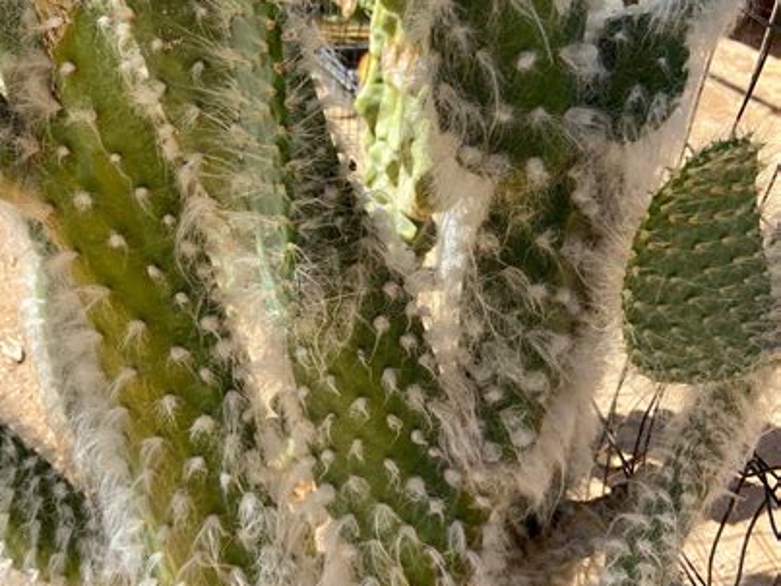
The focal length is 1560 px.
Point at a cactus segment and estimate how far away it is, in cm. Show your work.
Pixel: (702, 274)
Edges: (688, 383), (719, 142)
Apparent size = sqrt((719 - 688)^2 + (383 - 142)^2) = 243 px
Actual size ≈ 12.5 cm
Distance = focal length * actual size / apparent size = 1560 * 12.5 / 243 = 80.2 cm
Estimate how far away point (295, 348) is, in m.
0.842
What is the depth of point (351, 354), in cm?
84.5
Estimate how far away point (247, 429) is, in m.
0.862
